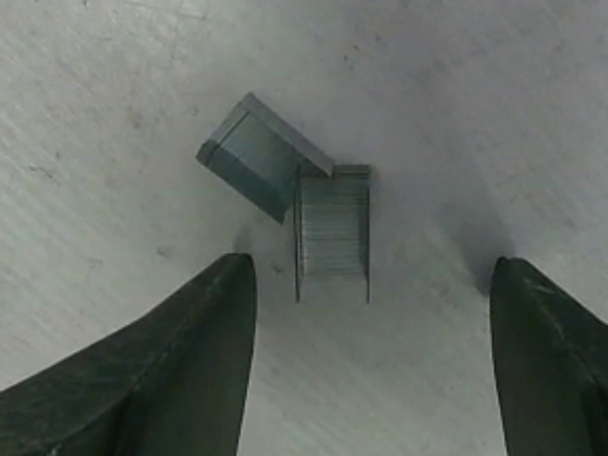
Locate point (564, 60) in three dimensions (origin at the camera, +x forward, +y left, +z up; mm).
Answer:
(127, -41, 27)

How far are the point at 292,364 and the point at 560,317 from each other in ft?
0.220

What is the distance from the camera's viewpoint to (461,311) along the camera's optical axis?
0.502ft

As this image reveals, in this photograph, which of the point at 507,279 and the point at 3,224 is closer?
the point at 507,279

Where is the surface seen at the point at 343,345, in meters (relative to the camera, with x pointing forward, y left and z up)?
(0.159, -0.008, -0.022)

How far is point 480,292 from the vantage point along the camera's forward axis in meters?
0.150

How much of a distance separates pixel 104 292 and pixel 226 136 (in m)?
0.040

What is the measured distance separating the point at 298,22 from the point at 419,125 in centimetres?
2.6

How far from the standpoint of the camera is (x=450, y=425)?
16.7 cm

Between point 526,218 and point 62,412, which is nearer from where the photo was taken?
point 62,412

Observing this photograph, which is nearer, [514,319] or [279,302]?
[514,319]

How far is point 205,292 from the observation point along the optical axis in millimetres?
124

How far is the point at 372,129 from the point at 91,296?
62 millimetres

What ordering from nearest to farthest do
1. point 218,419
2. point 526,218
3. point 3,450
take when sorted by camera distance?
1. point 3,450
2. point 218,419
3. point 526,218

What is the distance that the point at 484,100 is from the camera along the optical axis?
132mm

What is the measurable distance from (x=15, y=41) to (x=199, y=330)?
5.9 centimetres

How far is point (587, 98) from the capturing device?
0.130 meters

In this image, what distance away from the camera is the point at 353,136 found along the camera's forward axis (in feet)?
0.450

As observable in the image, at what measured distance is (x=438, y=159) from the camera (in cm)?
13.8

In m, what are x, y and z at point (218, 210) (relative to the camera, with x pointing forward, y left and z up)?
(0.147, 0.014, 0.003)

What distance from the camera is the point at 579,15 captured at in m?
0.123

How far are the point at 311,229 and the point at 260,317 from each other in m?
0.022

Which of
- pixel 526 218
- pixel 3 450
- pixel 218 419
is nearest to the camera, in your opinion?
pixel 3 450
